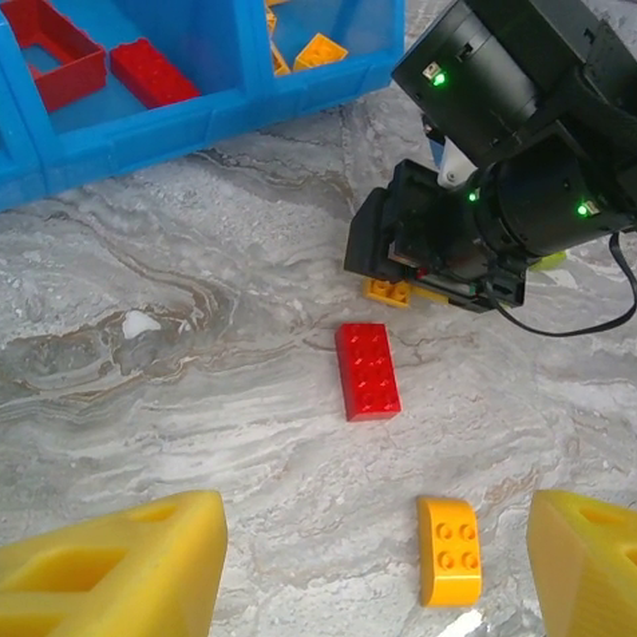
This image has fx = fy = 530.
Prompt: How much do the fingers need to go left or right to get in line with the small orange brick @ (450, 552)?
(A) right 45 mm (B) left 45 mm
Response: A

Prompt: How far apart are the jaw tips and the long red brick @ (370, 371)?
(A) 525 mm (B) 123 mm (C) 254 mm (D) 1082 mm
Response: C

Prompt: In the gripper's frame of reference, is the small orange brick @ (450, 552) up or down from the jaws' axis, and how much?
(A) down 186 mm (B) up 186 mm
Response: A

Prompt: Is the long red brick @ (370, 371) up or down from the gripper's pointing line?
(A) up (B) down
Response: B

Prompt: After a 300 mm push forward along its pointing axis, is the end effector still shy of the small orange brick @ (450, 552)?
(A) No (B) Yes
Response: A

